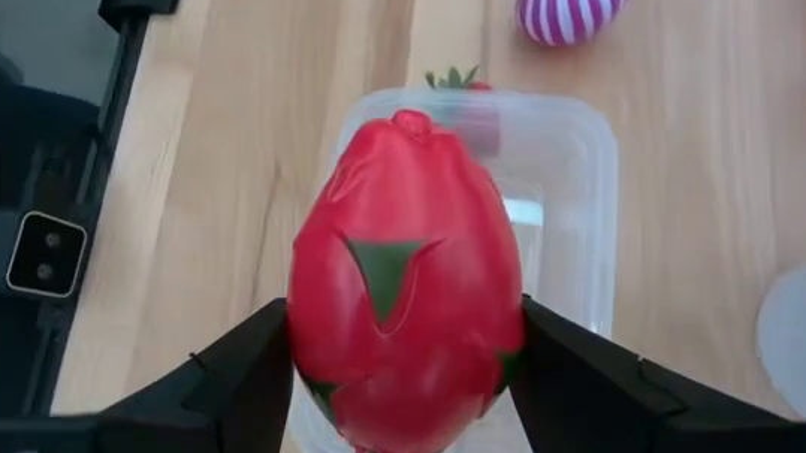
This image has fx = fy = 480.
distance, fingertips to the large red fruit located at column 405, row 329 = 2.7 cm.
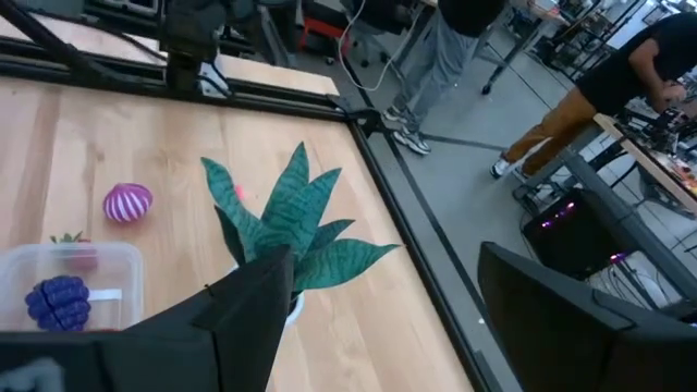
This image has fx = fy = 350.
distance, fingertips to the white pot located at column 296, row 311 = 33.2 cm.
